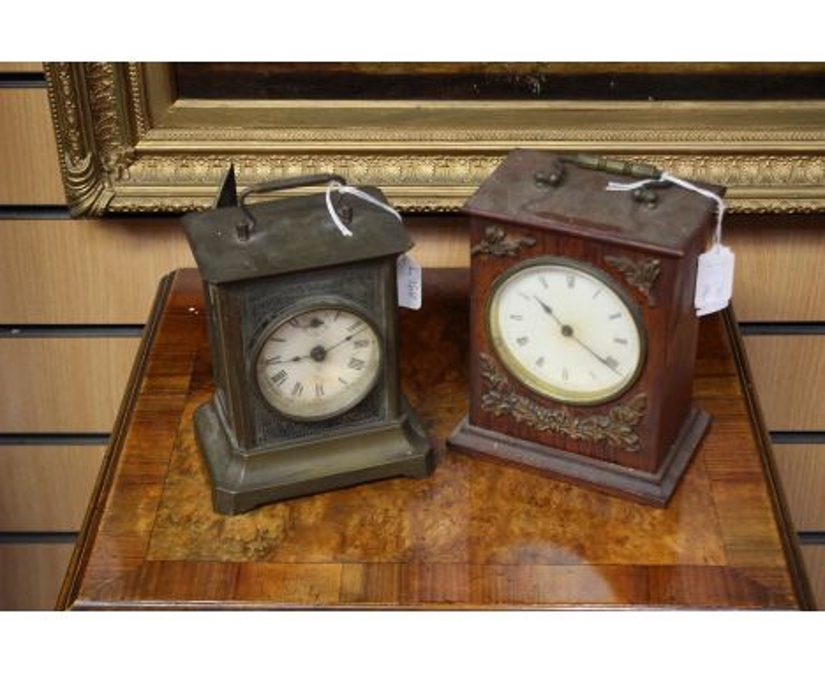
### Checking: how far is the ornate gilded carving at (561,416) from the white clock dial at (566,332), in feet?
0.2 feet

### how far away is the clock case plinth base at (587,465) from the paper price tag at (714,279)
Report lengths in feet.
0.5 feet

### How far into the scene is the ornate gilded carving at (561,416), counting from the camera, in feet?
4.2 feet

